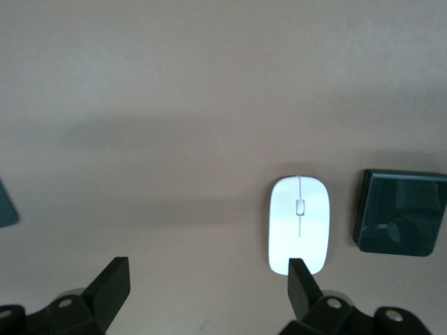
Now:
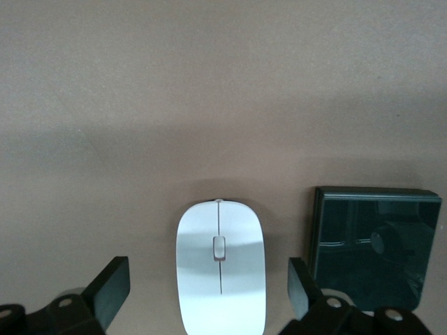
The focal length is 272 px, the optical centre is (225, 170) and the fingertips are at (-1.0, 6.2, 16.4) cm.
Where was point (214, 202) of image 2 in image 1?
[295, 176]
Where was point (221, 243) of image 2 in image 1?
[301, 204]
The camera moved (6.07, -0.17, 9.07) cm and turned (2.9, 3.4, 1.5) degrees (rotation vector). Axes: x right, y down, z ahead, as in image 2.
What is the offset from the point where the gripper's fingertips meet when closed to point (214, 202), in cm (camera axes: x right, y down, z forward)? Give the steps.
Match in image 1: (295, 176)
Lens distortion: small
With the camera's turn undone = (295, 176) rotated by (-2.9, -3.4, -1.5) degrees = (278, 188)
Shift in x = 278 − 214 = 64 px
Pixels from centre = 278 − 225 = 53 px
Depth = (focal length × move right − pixels from centre × move ahead) ÷ shift = (272 × 6.07 − 53 × 9.07) ÷ 64 = (1651.04 − 480.71) ÷ 64 = 1170.33 ÷ 64 = 18.3 cm
Right of the camera = (x − centre x) × depth ÷ focal length = (214 − 225) × 18.3 ÷ 272 = -0.7 cm
Down from the camera = (y − centre y) × depth ÷ focal length = (202 − 170) × 18.3 ÷ 272 = 2.2 cm
From the fingertips = (right, down, depth) − fingertips = (-0.7, 2.2, 18.3) − (-1.0, 6.2, 16.4) = (0.3, -4.0, 1.9) cm
Between the fingers? no
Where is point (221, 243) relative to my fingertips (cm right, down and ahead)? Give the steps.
Match in image 1: (301, 204)
Lens distortion: small
With the camera's turn undone = (301, 204) rotated by (-2.9, -3.4, -1.5) degrees = (285, 216)
Shift in x = 285 − 221 = 64 px
Pixels from centre = 285 − 225 = 60 px
Depth = (focal length × move right − pixels from centre × move ahead) ÷ shift = (272 × 6.07 − 60 × 9.07) ÷ 64 = (1651.04 − 544.2) ÷ 64 = 1106.84 ÷ 64 = 17.3 cm
Right of the camera = (x − centre x) × depth ÷ focal length = (221 − 225) × 17.3 ÷ 272 = -0.3 cm
Down from the camera = (y − centre y) × depth ÷ focal length = (243 − 170) × 17.3 ÷ 272 = 4.6 cm
From the fingertips = (right, down, depth) − fingertips = (-0.3, 4.6, 17.3) − (-1.0, 6.2, 16.4) = (0.7, -1.6, 0.9) cm
Between the fingers? maybe
